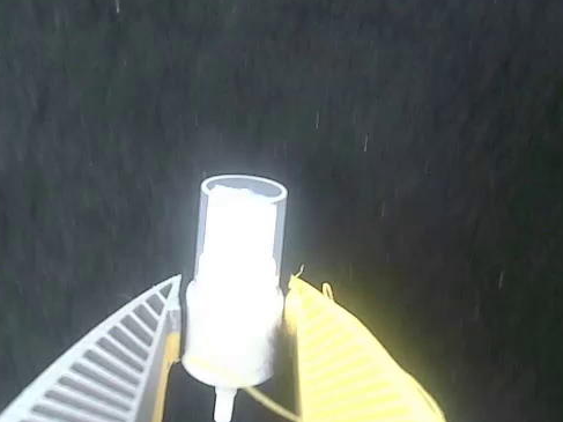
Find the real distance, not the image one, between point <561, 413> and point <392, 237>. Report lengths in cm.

Estimated: 7.4 cm.

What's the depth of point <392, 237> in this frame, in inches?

6.1 in, roughly.

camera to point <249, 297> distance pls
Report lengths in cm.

11.5 cm, roughly.

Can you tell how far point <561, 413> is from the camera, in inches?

Depth: 6.4 in.

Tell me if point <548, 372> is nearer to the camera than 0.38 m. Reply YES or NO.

YES.

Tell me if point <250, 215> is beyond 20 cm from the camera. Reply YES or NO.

NO.

